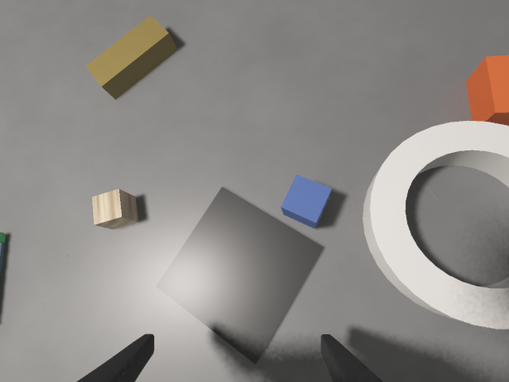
the block @ (114, 209) horizontal side vs hand = Left
the block @ (114, 209) distance along gripper axis = 0.052 m
the surface at (355, 313) horizontal side vs hand = Right
three-part TCP move to the block @ (132, 57) = Left 0.093 m, up 0.188 m, forward 0.090 m
lateral correction for the block @ (490, 91) = Right 0.152 m
L/R offset from the gripper to the cube @ (305, 200) = Right 0.040 m
L/R offset from the gripper to the roll of tape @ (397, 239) = Right 0.088 m
the roll of tape depth (from camera) = 0.163 m
